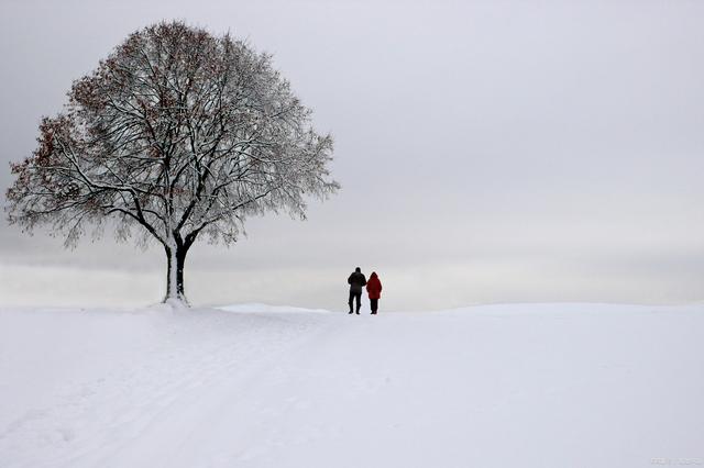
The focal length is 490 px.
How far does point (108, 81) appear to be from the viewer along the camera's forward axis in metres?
19.3

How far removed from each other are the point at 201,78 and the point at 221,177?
4.09 metres

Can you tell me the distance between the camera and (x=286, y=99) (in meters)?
21.4

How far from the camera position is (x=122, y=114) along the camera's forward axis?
19.9 m

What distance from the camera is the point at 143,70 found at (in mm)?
19891

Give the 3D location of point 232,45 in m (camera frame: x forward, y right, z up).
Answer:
(20.33, -4.91, 7.75)

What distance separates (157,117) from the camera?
18.9 meters

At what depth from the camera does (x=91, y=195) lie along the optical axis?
19281 mm

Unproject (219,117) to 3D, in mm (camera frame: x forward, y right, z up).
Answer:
(19875, -5327, 4708)

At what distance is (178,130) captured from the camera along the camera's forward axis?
765 inches

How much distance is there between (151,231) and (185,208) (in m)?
1.70

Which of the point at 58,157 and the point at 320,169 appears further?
the point at 320,169

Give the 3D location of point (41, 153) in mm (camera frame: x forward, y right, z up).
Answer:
(18078, -11359, 2955)

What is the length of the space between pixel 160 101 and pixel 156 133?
4.37ft

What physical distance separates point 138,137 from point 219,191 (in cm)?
384

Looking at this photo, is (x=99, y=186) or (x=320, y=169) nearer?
(x=99, y=186)

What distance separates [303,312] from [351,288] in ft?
10.1

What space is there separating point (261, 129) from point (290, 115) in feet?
6.15

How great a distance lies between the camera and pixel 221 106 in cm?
1973

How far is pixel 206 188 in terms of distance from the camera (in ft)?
68.6
